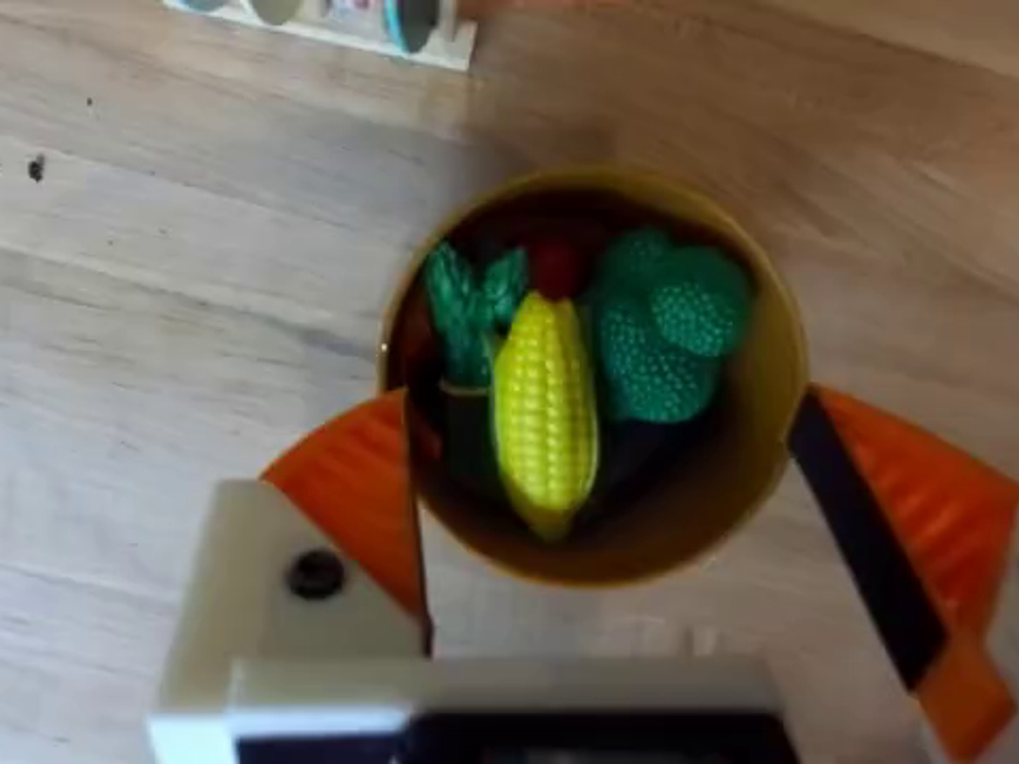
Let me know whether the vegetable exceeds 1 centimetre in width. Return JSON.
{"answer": true}
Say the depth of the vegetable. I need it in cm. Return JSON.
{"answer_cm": 23.6}
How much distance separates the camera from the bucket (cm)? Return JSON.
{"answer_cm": 26.1}
